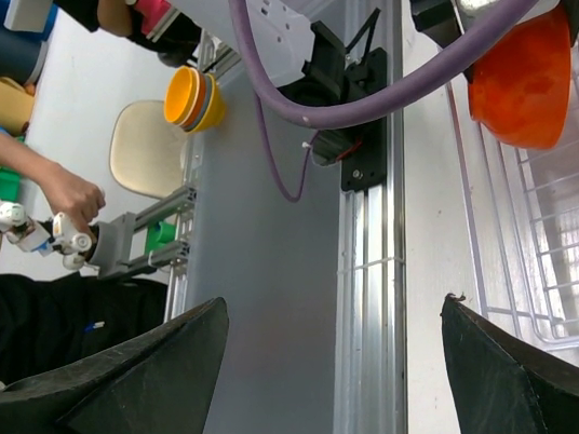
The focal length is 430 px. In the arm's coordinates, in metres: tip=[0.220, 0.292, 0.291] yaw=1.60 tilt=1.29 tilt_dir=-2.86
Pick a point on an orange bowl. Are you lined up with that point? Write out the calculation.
Orange bowl: at (520, 85)
Spot straight below the gripper: (572, 359)
Offset right in the picture ≈ 0.029 m (as if seen from straight overhead; perspective puts the point's pixel left of the landing spot)
Offset up in the picture ≈ 0.176 m
Picture right, in the arm's axes = (cos(yaw), sin(yaw)) = (cos(1.60), sin(1.60)) = (-0.029, 1.000)
Picture up, in the arm's axes = (-sin(yaw), cos(yaw)) = (-1.000, -0.029)
Move = offset right · picture right + offset up · picture up = 0.029 · (-0.029, 1.000) + 0.176 · (-1.000, -0.029) = (-0.177, 0.024) m
New position = tip + move = (0.220, 0.292) + (-0.177, 0.024) = (0.043, 0.316) m
Distance to move = √((-0.177)² + 0.024²) = 0.179 m
Lined up (within 0.02 m)? 0.179 ≥ 0.02, so no
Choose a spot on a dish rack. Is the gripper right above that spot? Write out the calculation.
Dish rack: at (575, 224)
Spot straight below the gripper: (572, 359)
Offset right in the picture ≈ 0.020 m
Offset up in the picture ≈ 0.113 m
Picture right, in the arm's axes = (cos(yaw), sin(yaw)) = (cos(1.60), sin(1.60)) = (-0.029, 1.000)
Picture up, in the arm's axes = (-sin(yaw), cos(yaw)) = (-1.000, -0.029)
Move = offset right · picture right + offset up · picture up = 0.020 · (-0.029, 1.000) + 0.113 · (-1.000, -0.029) = (-0.114, 0.017) m
New position = tip + move = (0.220, 0.292) + (-0.114, 0.017) = (0.106, 0.309) m
Distance to move = √((-0.114)² + 0.017²) = 0.115 m
Lined up (within 0.02 m)? 0.115 ≥ 0.02, so no
